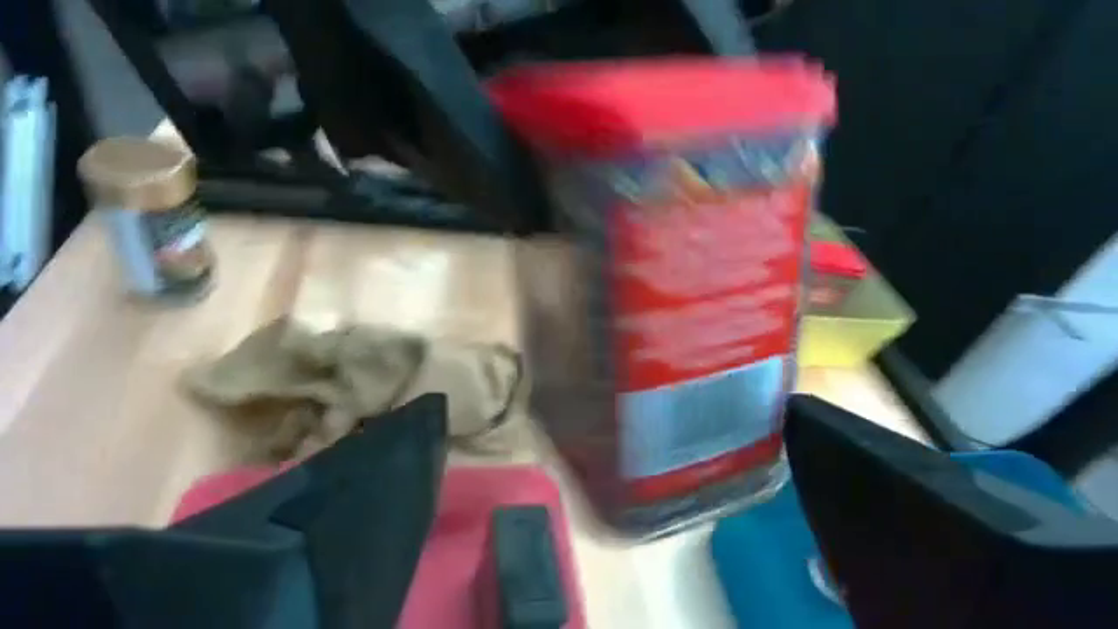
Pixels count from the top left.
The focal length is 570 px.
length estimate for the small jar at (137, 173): 0.111 m
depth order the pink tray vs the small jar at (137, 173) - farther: The small jar
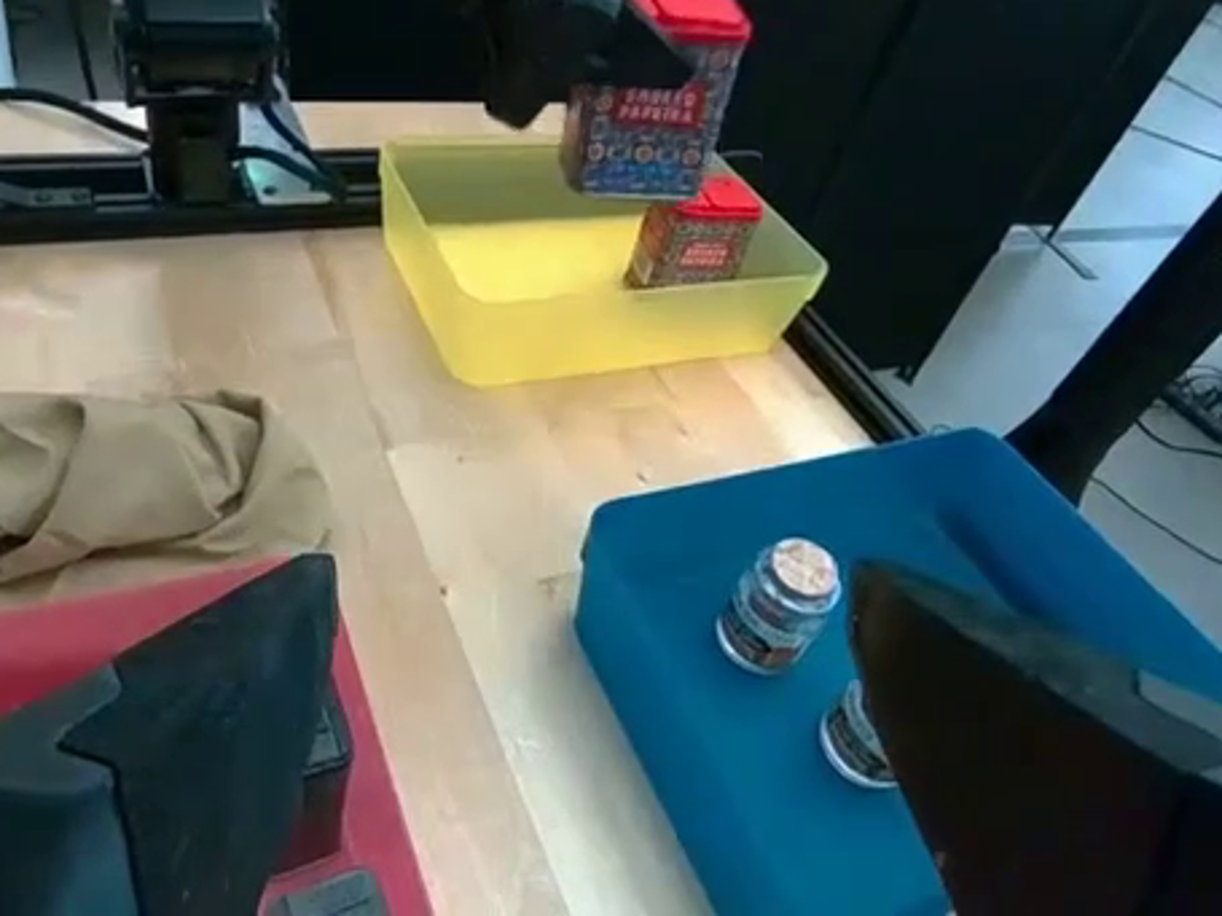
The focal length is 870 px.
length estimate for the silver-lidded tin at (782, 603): 0.065 m
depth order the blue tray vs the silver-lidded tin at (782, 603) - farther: The blue tray
